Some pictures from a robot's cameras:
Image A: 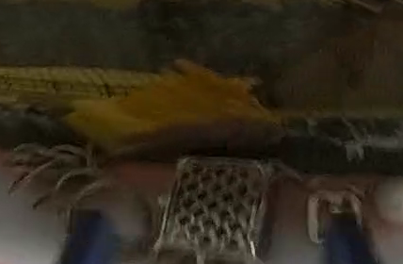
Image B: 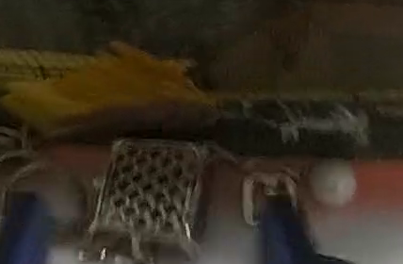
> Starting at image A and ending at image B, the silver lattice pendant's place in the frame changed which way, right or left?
left
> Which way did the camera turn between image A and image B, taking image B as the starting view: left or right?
left
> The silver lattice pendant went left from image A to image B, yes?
yes
